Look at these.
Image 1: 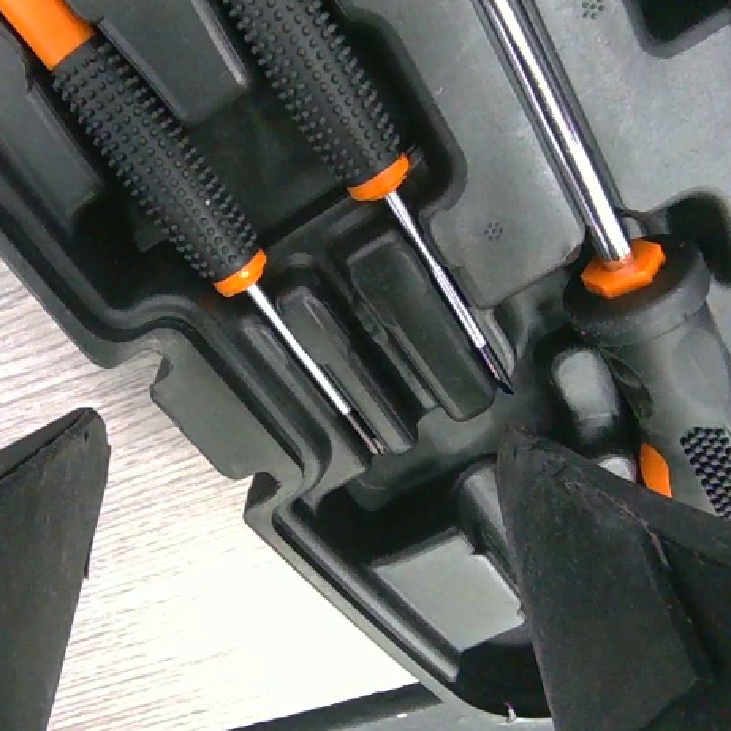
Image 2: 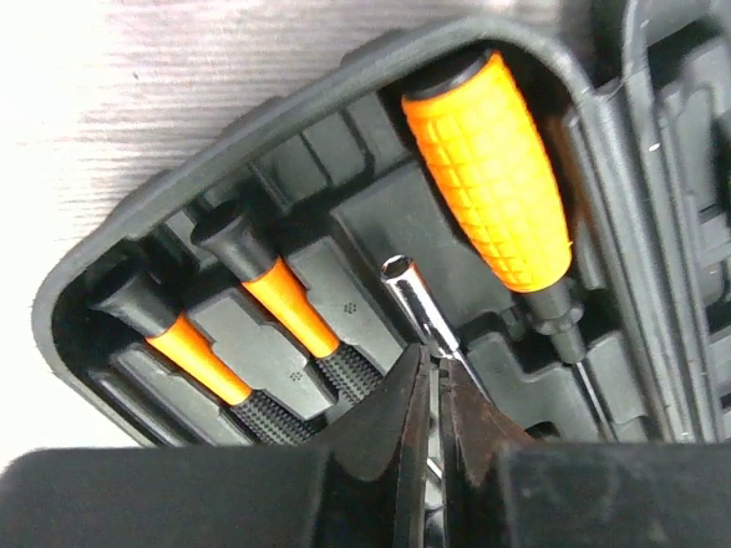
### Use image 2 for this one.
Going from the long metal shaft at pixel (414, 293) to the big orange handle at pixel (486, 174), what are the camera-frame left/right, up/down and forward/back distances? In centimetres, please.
right by 1.8 cm, up by 2.7 cm, back by 2.4 cm

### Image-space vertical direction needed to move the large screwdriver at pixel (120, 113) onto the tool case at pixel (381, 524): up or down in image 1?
down

